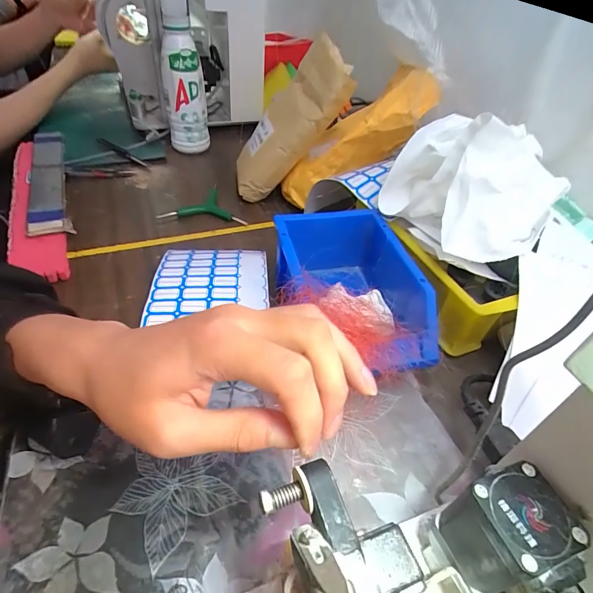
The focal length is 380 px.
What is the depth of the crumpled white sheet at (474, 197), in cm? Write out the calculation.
Opposite edges: (408, 140), (543, 225)
Actual size across the line of sight ≈ 16.1 cm
Size in pixels = √((543 − 408)² + (225 − 140)²) = 160 px
Distance = focal length × actual size ÷ size in pixels = 380 × 16.1 ÷ 160 = 38.2 cm
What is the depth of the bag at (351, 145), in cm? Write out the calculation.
Opposite edges: (289, 203), (435, 76)
Actual size across the line of sight ≈ 26.6 cm
Size in pixels = √((435 − 289)² + (203 − 76)²) = 194 px
Distance = focal length × actual size ÷ size in pixels = 380 × 26.6 ÷ 194 = 52.1 cm
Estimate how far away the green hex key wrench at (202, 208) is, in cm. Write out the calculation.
Opposite edges: (156, 217), (248, 223)
Actual size across the line of sight ≈ 13.3 cm
Size in pixels = √((248 − 156)² + (223 − 217)²) = 92 px
Distance = focal length × actual size ÷ size in pixels = 380 × 13.3 ÷ 92 = 54.9 cm
